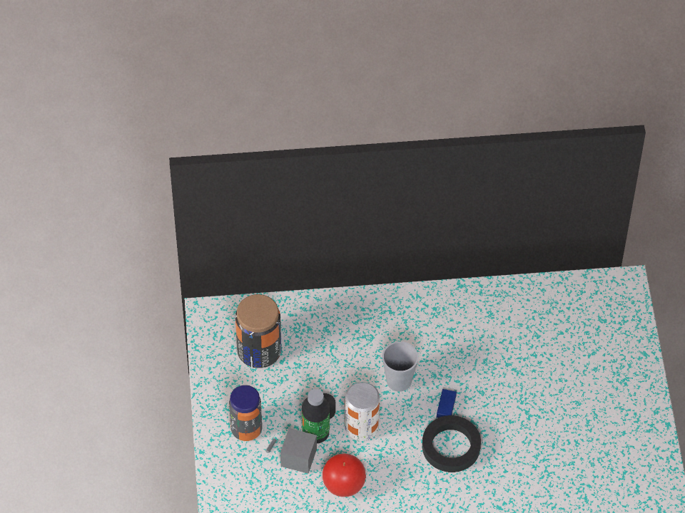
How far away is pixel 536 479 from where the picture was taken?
471.4 centimetres

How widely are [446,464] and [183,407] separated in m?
0.986

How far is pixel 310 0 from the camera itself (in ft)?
20.265

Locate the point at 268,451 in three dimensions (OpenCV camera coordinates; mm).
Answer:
(-143, 378, 4737)

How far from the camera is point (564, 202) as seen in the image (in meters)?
5.120

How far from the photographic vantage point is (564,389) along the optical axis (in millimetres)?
4826

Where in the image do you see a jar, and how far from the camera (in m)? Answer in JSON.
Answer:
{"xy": [245, 412], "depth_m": 4.664}

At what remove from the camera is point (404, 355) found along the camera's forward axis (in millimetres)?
4804

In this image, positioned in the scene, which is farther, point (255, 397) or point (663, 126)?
point (663, 126)

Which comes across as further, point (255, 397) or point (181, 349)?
point (181, 349)

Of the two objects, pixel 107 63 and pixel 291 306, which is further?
pixel 107 63

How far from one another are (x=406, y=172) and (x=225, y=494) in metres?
0.778

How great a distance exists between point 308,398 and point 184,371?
96.2 cm

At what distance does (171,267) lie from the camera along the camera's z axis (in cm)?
572.4

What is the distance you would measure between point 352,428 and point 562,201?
74.1 cm

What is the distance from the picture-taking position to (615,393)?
4.821m

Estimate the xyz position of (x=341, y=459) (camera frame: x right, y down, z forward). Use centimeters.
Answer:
(-0.2, 38.6, 465.0)

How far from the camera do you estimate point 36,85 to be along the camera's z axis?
602.1 centimetres

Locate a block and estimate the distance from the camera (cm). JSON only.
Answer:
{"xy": [446, 403], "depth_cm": 478.6}
